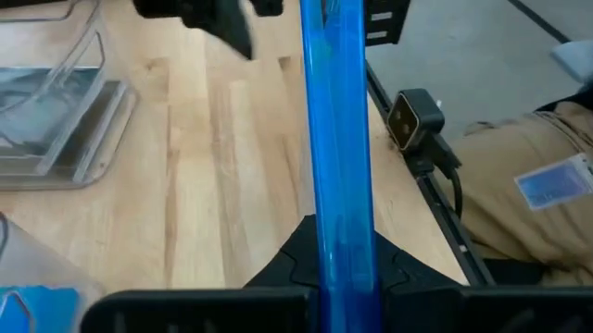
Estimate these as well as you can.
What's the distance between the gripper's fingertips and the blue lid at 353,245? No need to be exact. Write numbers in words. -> two inches
